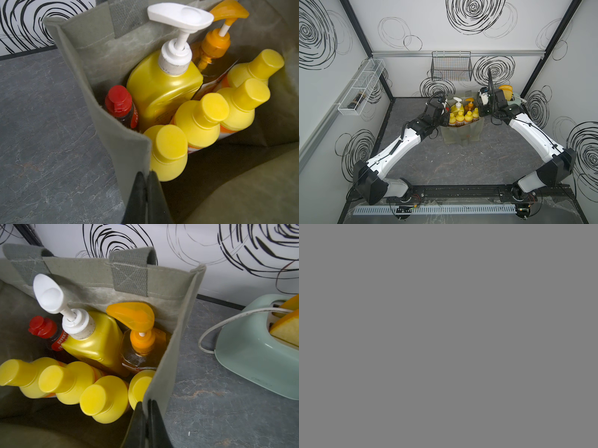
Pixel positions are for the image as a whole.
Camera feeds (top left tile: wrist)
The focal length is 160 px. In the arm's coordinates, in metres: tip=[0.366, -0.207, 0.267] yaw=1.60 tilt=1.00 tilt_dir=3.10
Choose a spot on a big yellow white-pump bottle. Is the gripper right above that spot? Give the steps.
Big yellow white-pump bottle: at (163, 90)
Spot straight below the gripper: (131, 184)
Offset right in the image ≈ 0.027 m
Offset up in the image ≈ 0.087 m
Image right, in the arm's axes = (cos(yaw), sin(yaw)) = (cos(1.60), sin(1.60)) = (-0.029, 1.000)
Image up, in the arm's axes = (-sin(yaw), cos(yaw)) = (-1.000, -0.029)
Move = offset right × image right + offset up × image up = 0.027 × (-0.029, 1.000) + 0.087 × (-1.000, -0.029) = (-0.088, 0.024) m
Goal = tip + move = (0.366, -0.207) + (-0.088, 0.024) = (0.278, -0.183) m
Length of the move = √((-0.088)² + 0.024²) = 0.091 m
Lined up (within 0.02 m)? 0.091 ≥ 0.02, so no
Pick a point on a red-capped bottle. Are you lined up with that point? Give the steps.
Red-capped bottle: at (118, 101)
Spot straight below the gripper: (131, 184)
Offset right in the image ≈ -0.023 m
Offset up in the image ≈ 0.067 m
Image right, in the arm's axes = (cos(yaw), sin(yaw)) = (cos(1.60), sin(1.60)) = (-0.029, 1.000)
Image up, in the arm's axes = (-sin(yaw), cos(yaw)) = (-1.000, -0.029)
Move = offset right × image right + offset up × image up = -0.023 × (-0.029, 1.000) + 0.067 × (-1.000, -0.029) = (-0.066, -0.025) m
Goal = tip + move = (0.366, -0.207) + (-0.066, -0.025) = (0.300, -0.232) m
Length of the move = √((-0.066)² + (-0.025)²) = 0.071 m
Lined up (within 0.02 m)? 0.071 ≥ 0.02, so no
